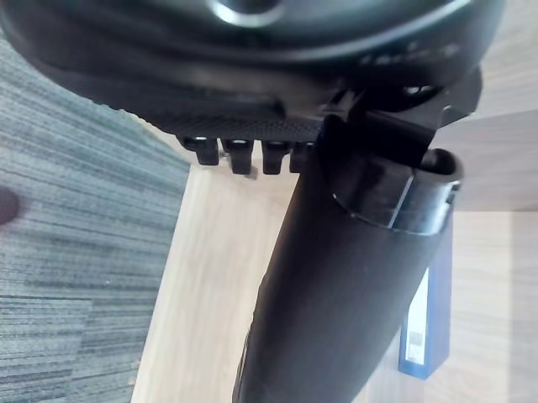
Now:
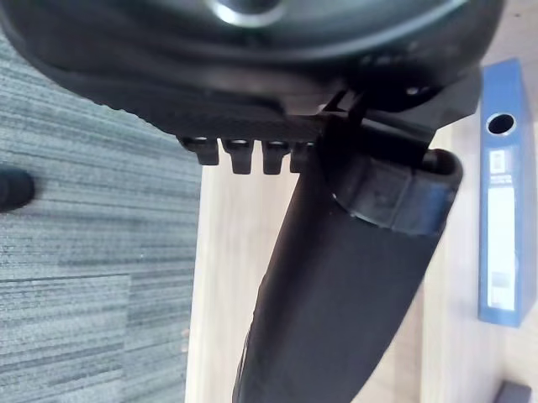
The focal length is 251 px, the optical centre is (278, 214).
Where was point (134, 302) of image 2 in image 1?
[90, 329]
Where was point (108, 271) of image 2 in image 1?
[71, 295]
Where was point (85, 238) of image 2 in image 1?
[56, 259]
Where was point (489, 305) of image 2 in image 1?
[406, 359]
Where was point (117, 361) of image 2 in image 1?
[62, 388]
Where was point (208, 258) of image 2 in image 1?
[173, 290]
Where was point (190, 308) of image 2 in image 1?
[144, 339]
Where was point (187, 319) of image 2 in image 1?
[139, 350]
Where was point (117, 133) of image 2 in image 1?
[108, 165]
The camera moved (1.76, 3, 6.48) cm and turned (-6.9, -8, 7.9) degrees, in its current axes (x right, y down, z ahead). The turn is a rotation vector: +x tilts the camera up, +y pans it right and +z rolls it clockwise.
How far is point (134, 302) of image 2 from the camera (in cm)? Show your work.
In image 1: (90, 329)
Lens distortion: small
Without the rotation = (90, 329) rotated by (6.9, 8, -7.9) degrees = (160, 306)
Shift in x = 160 - 134 = 26 px
Pixels from centre = 160 - 278 = -118 px
Depth = (focal length * move right - pixels from centre * move ahead) / shift = (251 * 1.76 - (-118) * 6.48) / 26 = (441.76 - (-764.64)) / 26 = 1206.4 / 26 = 46.4 cm
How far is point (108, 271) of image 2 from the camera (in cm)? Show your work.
In image 1: (71, 295)
Lens distortion: small
Without the rotation = (71, 295) rotated by (6.9, 8, -7.9) degrees = (139, 279)
Shift in x = 139 - 108 = 31 px
Pixels from centre = 139 - 278 = -139 px
Depth = (focal length * move right - pixels from centre * move ahead) / shift = (251 * 1.76 - (-139) * 6.48) / 31 = (441.76 - (-900.72)) / 31 = 1342.48 / 31 = 43.3 cm
